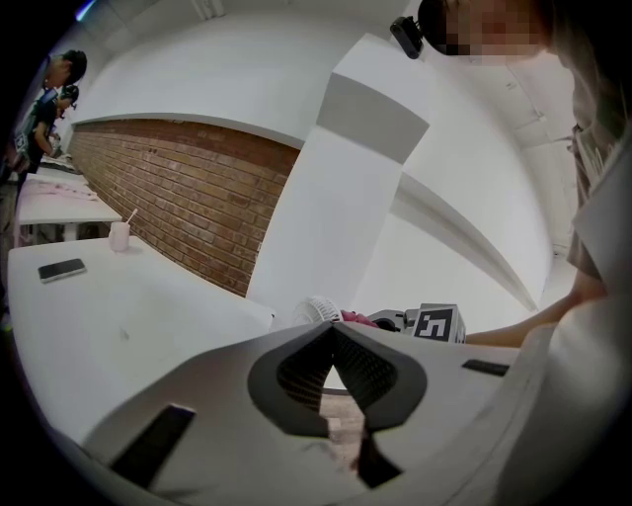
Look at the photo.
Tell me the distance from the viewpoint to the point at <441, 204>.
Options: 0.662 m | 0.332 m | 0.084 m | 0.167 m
0.662 m
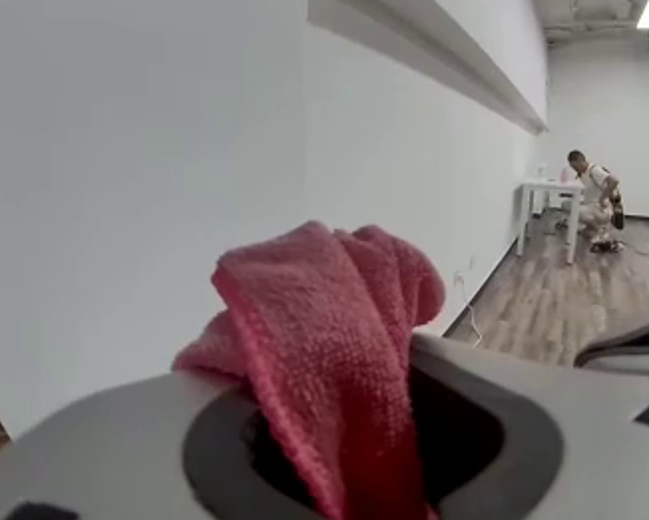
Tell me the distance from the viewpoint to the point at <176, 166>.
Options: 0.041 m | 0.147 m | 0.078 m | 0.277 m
0.277 m
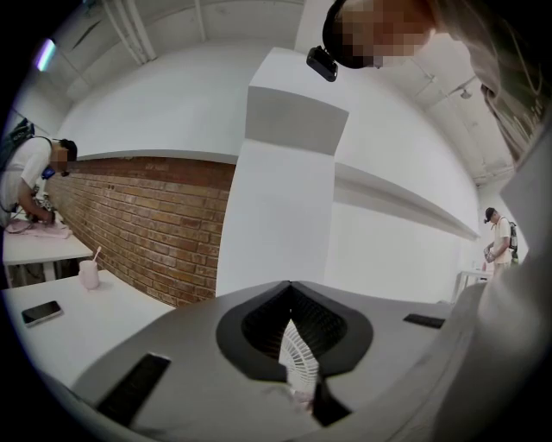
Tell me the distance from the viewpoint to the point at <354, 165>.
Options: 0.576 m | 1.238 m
0.576 m
